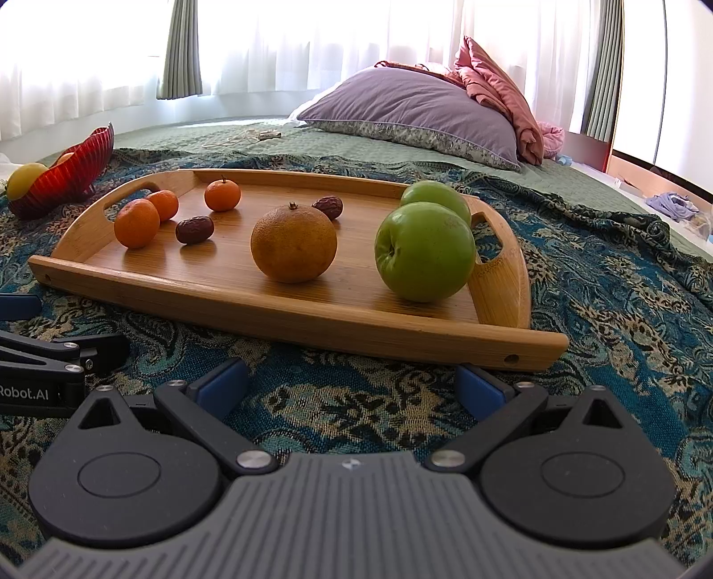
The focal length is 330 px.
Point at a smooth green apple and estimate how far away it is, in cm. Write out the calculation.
Position in the image: (424, 246)
Edges: (376, 261), (474, 241)
Span in pixels = √((474 − 376)² + (261 − 241)²) = 100 px
Actual span ≈ 5.6 cm
Depth = focal length × actual span / span in pixels = 330 × 5.6 / 100 = 18.5 cm
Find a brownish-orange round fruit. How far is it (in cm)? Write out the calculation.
Position in the image: (293, 240)
Edges: (253, 257), (335, 229)
Span in pixels = √((335 − 253)² + (257 − 229)²) = 87 px
Actual span ≈ 5.0 cm
Depth = focal length × actual span / span in pixels = 330 × 5.0 / 87 = 19.0 cm
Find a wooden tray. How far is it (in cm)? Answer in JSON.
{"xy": [172, 268], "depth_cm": 20.9}
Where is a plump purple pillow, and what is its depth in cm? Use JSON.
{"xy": [399, 105], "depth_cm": 82.9}
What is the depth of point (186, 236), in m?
0.228
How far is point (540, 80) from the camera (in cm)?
120.5
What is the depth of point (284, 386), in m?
0.144
